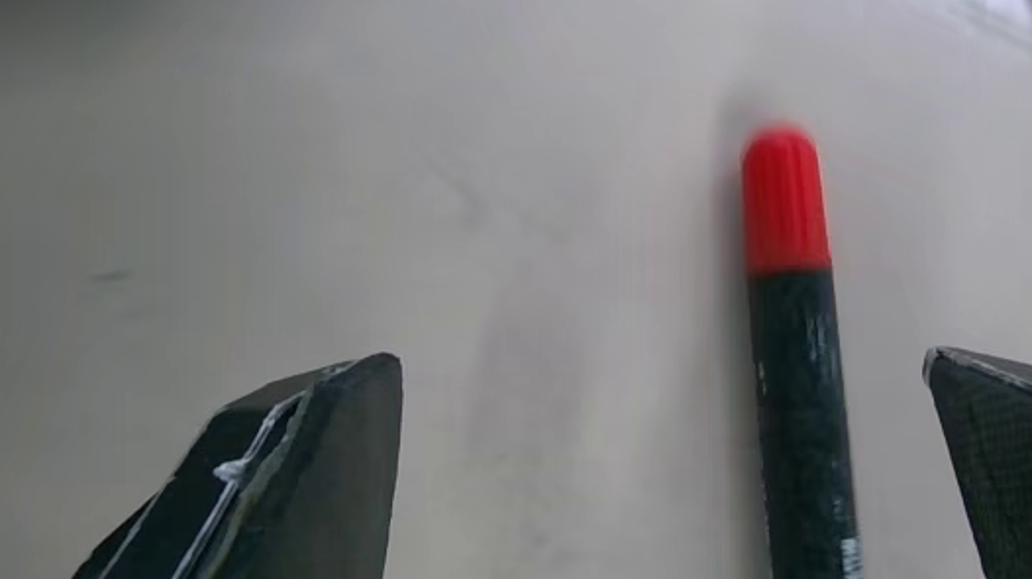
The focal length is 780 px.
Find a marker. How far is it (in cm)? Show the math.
Pixel: (811, 440)
Opposite edges: (757, 438), (847, 431)
Size in pixels = √((847 - 757)² + (438 - 431)²) = 90 px
Real size ≈ 1.7 cm
Distance = focal length × real size / size in pixels = 780 × 1.7 / 90 = 14.7 cm
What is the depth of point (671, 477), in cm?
14.8
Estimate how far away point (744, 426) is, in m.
0.155
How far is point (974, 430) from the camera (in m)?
0.089
